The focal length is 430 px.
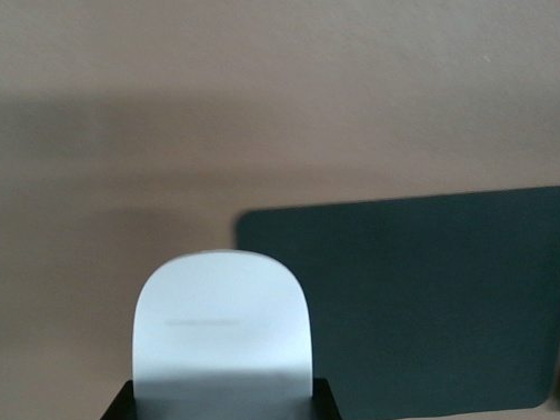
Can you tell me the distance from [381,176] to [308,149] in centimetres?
4.3

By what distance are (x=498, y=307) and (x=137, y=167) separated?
0.232 metres

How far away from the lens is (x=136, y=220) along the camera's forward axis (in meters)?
0.235

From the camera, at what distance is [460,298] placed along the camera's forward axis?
0.267 m

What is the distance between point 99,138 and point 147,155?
0.025 m

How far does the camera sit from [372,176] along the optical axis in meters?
0.238

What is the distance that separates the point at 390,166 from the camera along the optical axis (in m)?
0.237

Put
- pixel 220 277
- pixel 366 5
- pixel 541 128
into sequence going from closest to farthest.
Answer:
pixel 220 277, pixel 366 5, pixel 541 128

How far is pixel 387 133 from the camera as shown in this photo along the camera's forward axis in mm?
231

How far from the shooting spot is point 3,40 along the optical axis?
0.201 m

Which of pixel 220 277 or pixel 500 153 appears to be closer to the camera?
pixel 220 277

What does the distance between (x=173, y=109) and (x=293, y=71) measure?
0.206ft

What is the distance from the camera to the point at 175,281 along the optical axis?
0.461 feet

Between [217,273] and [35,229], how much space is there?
0.146 metres

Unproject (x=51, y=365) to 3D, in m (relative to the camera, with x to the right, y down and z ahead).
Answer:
(-0.146, 0.099, 0.260)

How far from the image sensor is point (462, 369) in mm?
286

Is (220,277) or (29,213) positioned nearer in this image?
(220,277)

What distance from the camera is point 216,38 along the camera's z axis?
0.209m

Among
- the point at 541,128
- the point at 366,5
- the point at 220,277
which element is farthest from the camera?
the point at 541,128

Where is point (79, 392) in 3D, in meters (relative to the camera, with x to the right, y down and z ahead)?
(-0.132, 0.120, 0.269)

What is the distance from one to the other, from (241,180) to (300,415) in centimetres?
12.7

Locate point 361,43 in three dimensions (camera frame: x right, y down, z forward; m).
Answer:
(0.039, -0.080, 0.216)

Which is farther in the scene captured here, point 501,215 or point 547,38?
point 501,215
